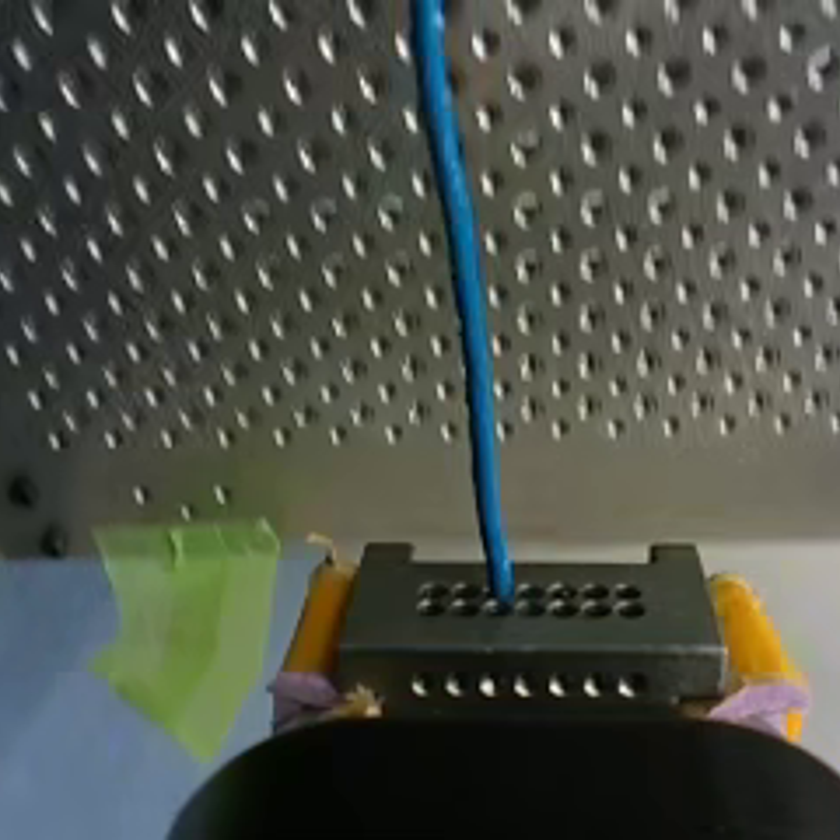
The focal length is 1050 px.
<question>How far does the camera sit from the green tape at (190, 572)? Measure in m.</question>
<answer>0.432 metres</answer>
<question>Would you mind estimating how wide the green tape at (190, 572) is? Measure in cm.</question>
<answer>5.9 centimetres</answer>
